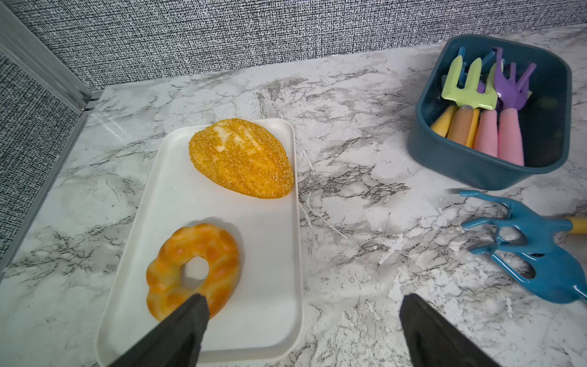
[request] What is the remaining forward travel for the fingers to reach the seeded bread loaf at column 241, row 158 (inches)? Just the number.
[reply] 7.1
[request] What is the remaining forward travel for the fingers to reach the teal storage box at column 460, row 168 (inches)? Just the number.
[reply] 7.0
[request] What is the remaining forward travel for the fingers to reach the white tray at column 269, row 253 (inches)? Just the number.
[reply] 5.0
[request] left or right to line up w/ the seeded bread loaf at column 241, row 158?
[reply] left
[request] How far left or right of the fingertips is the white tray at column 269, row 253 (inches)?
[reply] left: 1.4
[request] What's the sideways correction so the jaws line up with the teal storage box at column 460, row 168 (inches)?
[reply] right: 7.9
